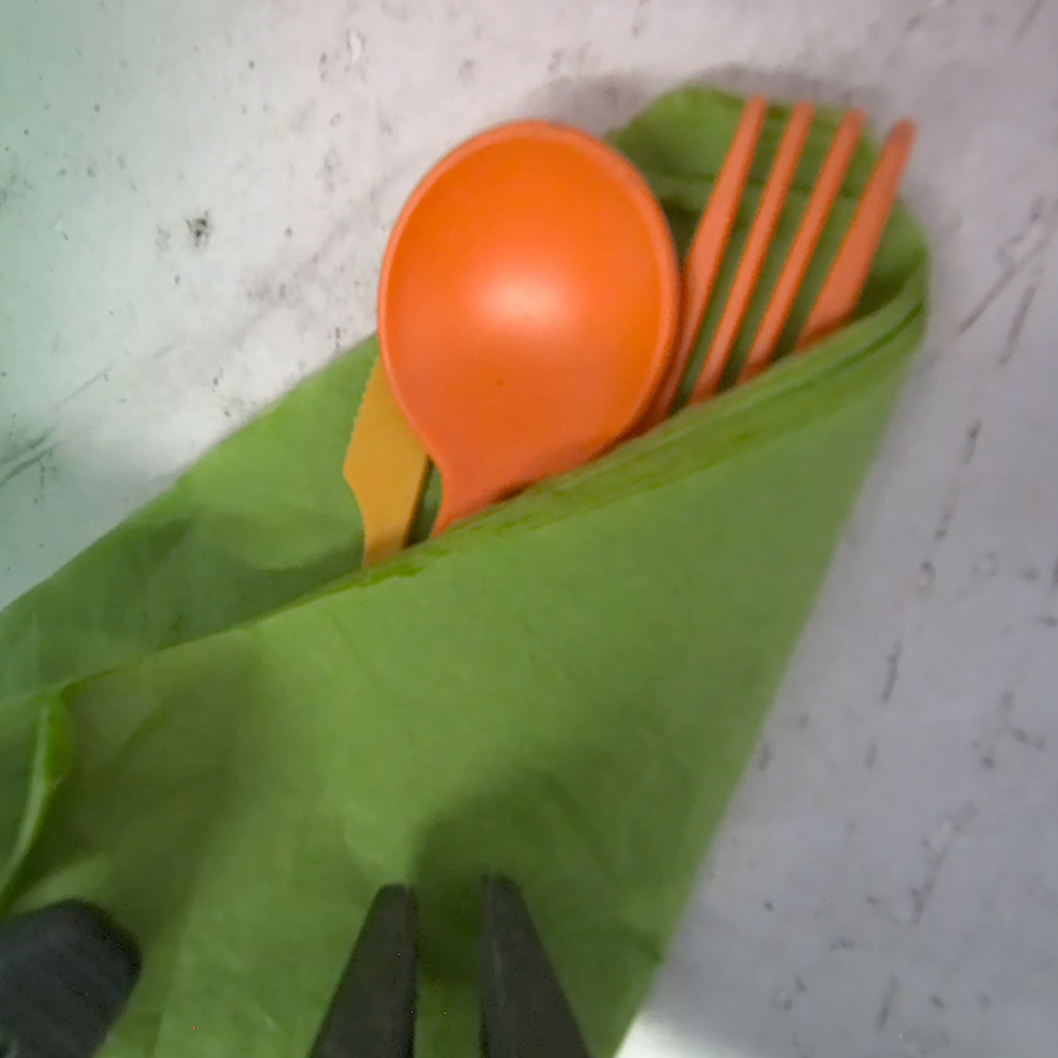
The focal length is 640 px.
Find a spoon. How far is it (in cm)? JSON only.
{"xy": [525, 297], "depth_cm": 8.7}
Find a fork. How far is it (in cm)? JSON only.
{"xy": [803, 249], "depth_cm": 7.6}
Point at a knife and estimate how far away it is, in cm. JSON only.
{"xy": [389, 473], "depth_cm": 10.4}
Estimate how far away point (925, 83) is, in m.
0.077
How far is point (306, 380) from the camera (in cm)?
11.8
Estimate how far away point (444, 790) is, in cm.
9.4
